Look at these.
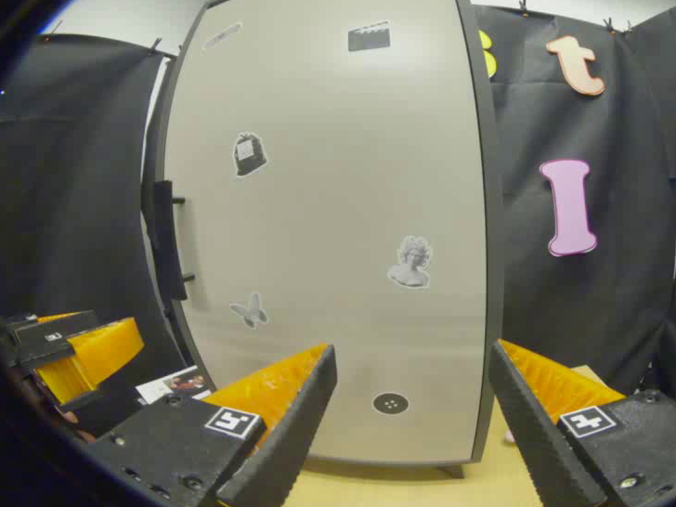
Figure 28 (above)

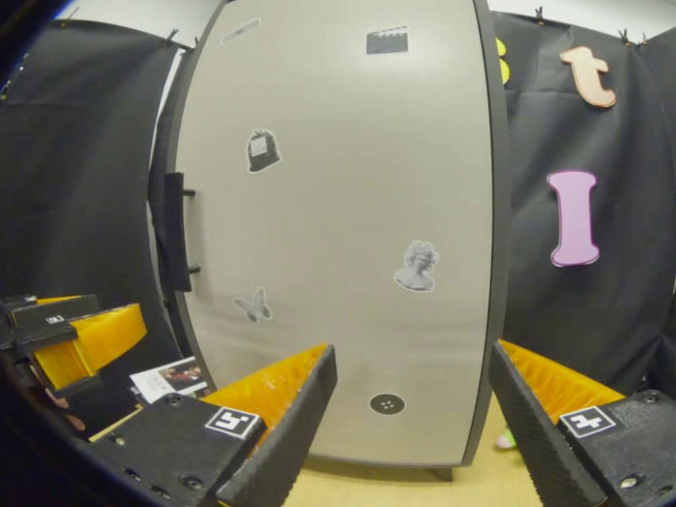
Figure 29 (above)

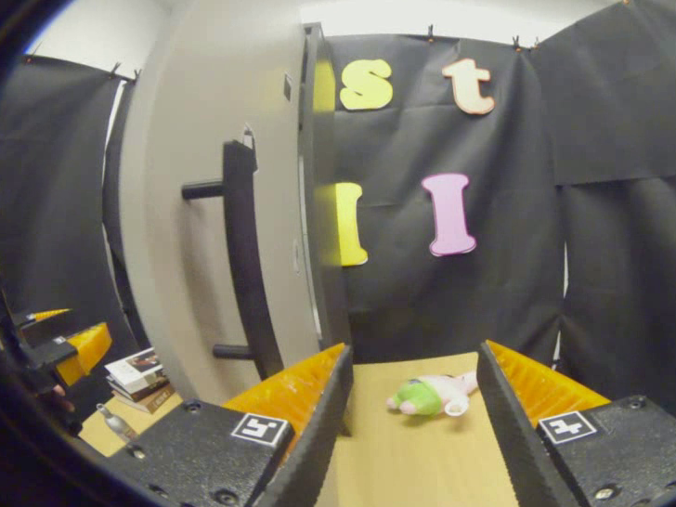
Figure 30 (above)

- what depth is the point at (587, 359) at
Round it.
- In this image, the depth of the point at (587, 359) is roughly 31 inches.
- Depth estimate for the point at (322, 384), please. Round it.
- Along the camera's viewing axis, the point at (322, 384) is 5 inches out.
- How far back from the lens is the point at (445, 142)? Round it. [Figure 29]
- The point at (445, 142) appears at a camera distance of 10 inches.
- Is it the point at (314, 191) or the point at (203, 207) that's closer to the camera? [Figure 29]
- From the camera's viewpoint, the closer of the point at (314, 191) and the point at (203, 207) is the point at (314, 191).
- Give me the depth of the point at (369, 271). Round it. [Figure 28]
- The range from the camera to the point at (369, 271) is 11 inches.
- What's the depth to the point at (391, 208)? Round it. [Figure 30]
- In camera coordinates, the point at (391, 208) has a depth of 40 inches.
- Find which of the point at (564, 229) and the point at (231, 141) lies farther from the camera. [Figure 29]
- Of the point at (564, 229) and the point at (231, 141), the more distant from the viewpoint is the point at (564, 229).
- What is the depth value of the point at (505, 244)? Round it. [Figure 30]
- The point at (505, 244) has a depth from the camera of 38 inches.
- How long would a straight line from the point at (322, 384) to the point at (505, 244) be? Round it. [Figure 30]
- The distance separating the point at (322, 384) and the point at (505, 244) is roughly 41 inches.
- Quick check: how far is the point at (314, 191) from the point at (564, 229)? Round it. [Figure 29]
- The actual distance between the point at (314, 191) and the point at (564, 229) is close to 30 inches.
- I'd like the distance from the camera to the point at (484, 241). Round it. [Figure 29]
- The depth of the point at (484, 241) is 10 inches.
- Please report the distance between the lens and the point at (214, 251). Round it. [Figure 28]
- The range from the camera to the point at (214, 251) is 13 inches.
